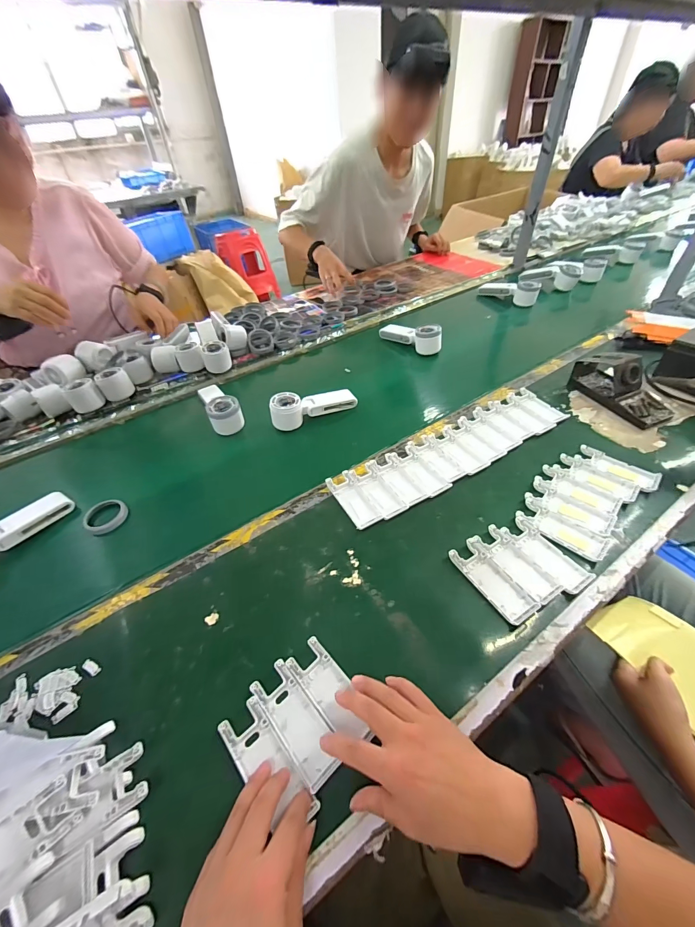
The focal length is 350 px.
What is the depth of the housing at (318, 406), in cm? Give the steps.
Opposite edges: (269, 409), (357, 405)
Real size ≈ 16.8 cm
Size in the image = √((357 - 269)² + (409 - 405)²) = 88 px
Distance = focal length × real size / size in the image = 350 × 16.8 / 88 = 66.8 cm
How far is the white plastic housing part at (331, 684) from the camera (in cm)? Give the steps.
Opposite edges: (308, 645), (370, 733)
Real size ≈ 10.7 cm
Size in the image = √((370 - 308)² + (733 - 645)²) = 108 px
Distance = focal length × real size / size in the image = 350 × 10.7 / 108 = 34.7 cm
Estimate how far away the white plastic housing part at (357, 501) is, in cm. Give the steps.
Opposite edges: (336, 476), (371, 525)
Real size ≈ 8.9 cm
Size in the image = √((371 - 336)² + (525 - 476)²) = 60 px
Distance = focal length × real size / size in the image = 350 × 8.9 / 60 = 51.9 cm
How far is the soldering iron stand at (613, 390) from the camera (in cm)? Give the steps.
Opposite edges: (575, 362), (672, 417)
Real size ≈ 19.8 cm
Size in the image = √((672 - 575)² + (417 - 362)²) = 112 px
Distance = focal length × real size / size in the image = 350 × 19.8 / 112 = 61.9 cm
